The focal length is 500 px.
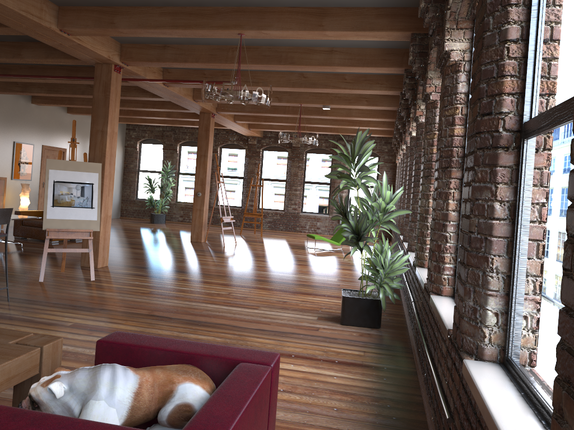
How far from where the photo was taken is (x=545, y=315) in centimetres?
170

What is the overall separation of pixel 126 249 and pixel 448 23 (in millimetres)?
7833

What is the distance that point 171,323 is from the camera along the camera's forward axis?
15.9 feet

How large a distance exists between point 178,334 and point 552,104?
12.0ft

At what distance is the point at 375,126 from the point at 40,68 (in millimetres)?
7585

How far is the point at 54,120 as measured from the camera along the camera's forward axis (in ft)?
44.7

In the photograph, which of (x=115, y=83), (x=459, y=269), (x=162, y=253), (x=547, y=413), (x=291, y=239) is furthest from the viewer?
(x=291, y=239)

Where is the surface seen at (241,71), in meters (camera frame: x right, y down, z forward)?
(-0.79, -2.08, 8.59)

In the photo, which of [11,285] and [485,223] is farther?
[11,285]

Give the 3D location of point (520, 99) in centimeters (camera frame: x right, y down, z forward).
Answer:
(101, -40, 214)

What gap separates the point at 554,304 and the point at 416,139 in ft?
17.0

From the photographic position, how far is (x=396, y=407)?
3263 mm

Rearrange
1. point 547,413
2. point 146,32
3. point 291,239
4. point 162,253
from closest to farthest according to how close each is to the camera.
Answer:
point 547,413, point 146,32, point 162,253, point 291,239

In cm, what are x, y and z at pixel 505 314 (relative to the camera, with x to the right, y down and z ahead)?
(94, 53, 214)

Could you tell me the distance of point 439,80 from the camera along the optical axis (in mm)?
5031

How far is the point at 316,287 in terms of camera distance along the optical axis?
7.22 meters

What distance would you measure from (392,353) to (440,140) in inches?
76.7

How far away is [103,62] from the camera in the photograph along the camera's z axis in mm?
7390

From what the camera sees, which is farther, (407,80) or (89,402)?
(407,80)

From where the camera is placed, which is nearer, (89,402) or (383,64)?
(89,402)

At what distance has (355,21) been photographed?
531 cm

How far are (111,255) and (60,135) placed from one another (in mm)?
6637

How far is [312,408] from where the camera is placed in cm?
315
